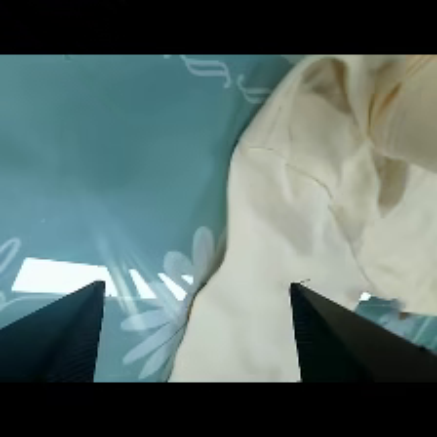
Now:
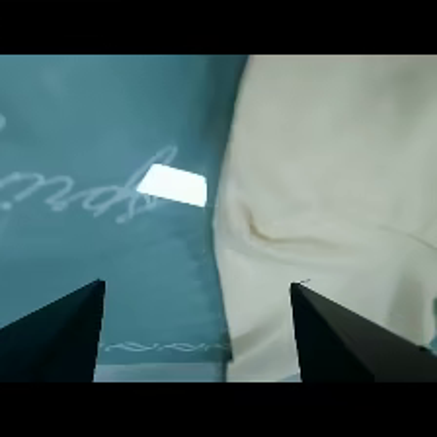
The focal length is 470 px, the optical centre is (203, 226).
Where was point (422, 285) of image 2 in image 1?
hidden
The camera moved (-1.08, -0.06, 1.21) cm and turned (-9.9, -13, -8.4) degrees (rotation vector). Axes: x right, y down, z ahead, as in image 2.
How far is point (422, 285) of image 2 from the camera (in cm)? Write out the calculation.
Match in image 1: hidden, so can't triangulate
Depth by eye ≈ 37.2 cm
